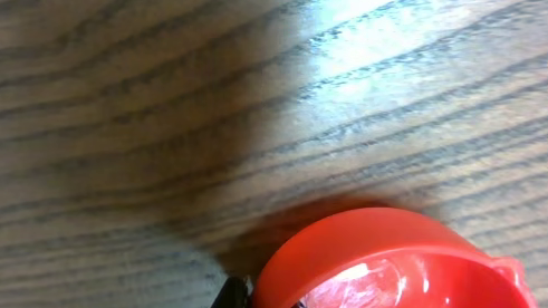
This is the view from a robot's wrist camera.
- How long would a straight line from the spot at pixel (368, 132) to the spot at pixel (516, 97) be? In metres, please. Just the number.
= 0.037
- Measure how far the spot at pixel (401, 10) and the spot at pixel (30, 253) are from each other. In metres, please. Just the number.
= 0.113
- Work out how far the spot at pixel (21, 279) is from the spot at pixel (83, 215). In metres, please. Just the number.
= 0.029
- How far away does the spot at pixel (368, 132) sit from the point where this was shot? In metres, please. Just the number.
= 0.091
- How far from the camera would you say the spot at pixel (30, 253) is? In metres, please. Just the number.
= 0.096
